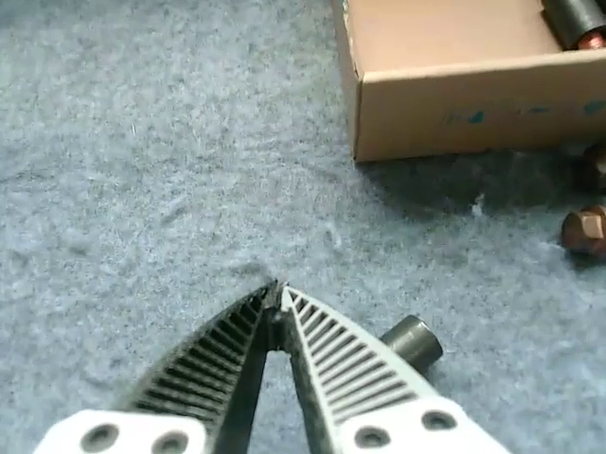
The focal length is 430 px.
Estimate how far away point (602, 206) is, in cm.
15.9
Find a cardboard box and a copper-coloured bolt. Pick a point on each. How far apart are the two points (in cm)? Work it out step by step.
Cardboard box: at (447, 76), depth: about 13.9 cm
Copper-coloured bolt: at (583, 227), depth: about 15.6 cm
Gap in the image plane: about 7.4 cm
Depth gap = 15.6 - 13.9 = 1.7 cm
Total distance = sqrt(gap in the image plane^2 + depth gap^2) = sqrt(7.4^2 + 1.7^2) = 7.6 cm
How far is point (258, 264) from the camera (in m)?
0.177
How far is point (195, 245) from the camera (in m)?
0.182
